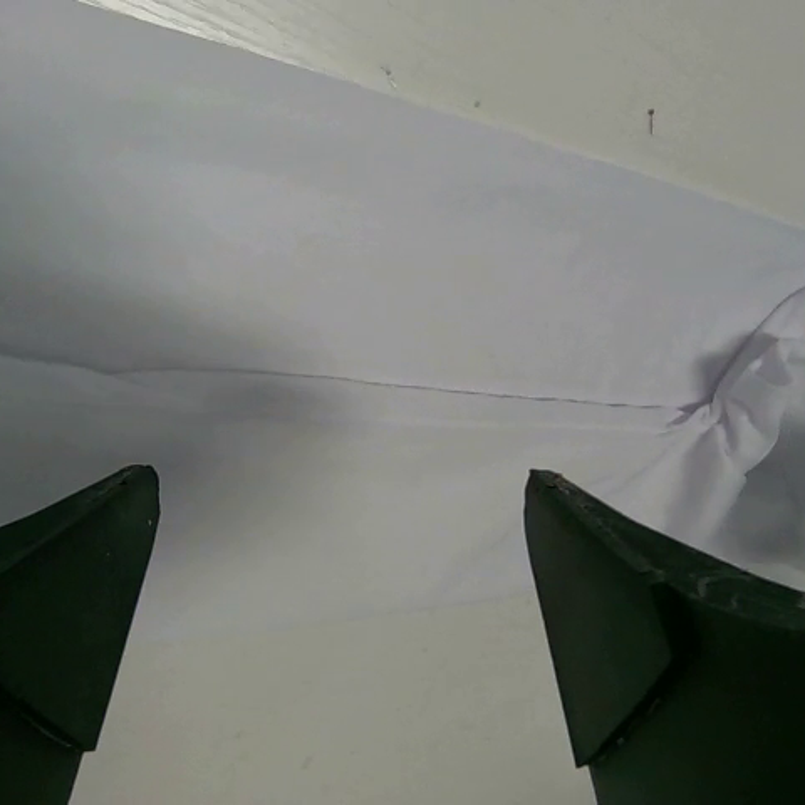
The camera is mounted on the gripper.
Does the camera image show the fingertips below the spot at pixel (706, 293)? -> yes
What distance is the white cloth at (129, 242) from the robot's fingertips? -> 0.10m
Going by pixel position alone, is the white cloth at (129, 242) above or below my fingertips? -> above
